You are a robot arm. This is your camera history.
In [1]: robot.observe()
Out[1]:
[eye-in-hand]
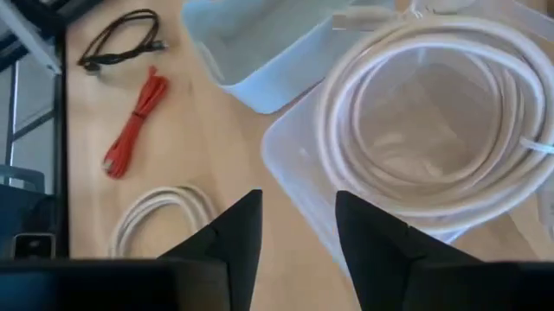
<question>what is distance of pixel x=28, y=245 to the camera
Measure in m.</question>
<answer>about 0.342 meters</answer>
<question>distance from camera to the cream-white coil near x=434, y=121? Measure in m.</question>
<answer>about 0.255 meters</answer>
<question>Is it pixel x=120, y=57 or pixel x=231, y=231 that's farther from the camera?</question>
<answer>pixel x=120, y=57</answer>
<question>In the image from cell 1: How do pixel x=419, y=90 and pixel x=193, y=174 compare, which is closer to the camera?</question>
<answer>pixel x=419, y=90</answer>
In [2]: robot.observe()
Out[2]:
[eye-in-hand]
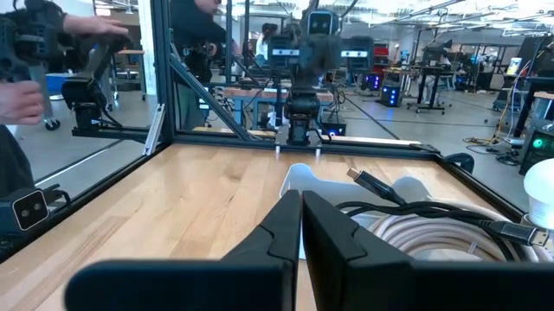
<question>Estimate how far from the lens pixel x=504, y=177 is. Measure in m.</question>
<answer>about 2.857 meters</answer>
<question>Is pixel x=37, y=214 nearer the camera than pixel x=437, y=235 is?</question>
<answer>no</answer>
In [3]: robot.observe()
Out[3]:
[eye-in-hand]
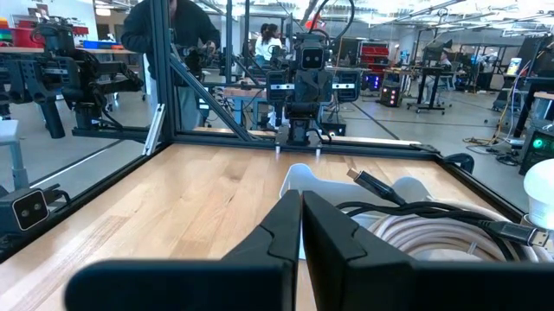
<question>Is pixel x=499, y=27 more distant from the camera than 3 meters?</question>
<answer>yes</answer>
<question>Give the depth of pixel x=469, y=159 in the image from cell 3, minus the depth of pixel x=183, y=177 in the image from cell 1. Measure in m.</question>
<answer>0.351 meters</answer>
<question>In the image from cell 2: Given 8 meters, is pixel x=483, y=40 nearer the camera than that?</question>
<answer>yes</answer>
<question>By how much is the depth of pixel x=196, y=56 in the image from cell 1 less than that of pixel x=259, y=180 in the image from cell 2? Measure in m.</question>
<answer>0.188 meters</answer>
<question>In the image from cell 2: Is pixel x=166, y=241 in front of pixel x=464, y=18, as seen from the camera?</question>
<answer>yes</answer>
